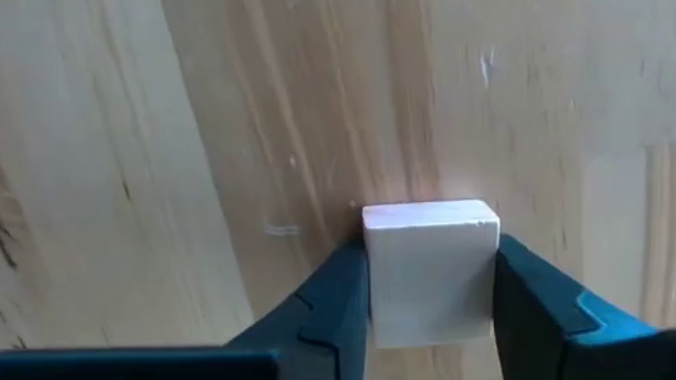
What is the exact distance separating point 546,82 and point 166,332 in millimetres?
109

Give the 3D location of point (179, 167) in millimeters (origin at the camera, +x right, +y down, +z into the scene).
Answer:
(-35, -5, 102)

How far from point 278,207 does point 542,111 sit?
0.06m

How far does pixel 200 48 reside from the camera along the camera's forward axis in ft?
0.31

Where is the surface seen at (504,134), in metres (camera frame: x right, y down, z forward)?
(0.038, -0.013, 0.099)

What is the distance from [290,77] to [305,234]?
0.120ft

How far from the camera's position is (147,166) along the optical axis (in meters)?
0.10

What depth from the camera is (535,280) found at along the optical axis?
0.256 ft

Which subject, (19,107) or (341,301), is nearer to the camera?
(341,301)

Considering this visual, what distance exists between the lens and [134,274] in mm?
110

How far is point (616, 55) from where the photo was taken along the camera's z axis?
0.09 m

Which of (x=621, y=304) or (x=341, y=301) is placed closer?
(x=341, y=301)

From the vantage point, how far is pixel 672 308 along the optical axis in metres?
0.11

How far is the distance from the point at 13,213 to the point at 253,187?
0.05 meters

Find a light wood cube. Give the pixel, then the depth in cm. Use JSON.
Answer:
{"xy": [430, 268], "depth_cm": 9.4}

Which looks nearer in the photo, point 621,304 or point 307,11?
point 307,11

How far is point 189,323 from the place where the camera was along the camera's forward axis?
11.5 centimetres

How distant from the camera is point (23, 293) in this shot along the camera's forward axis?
11.2 cm
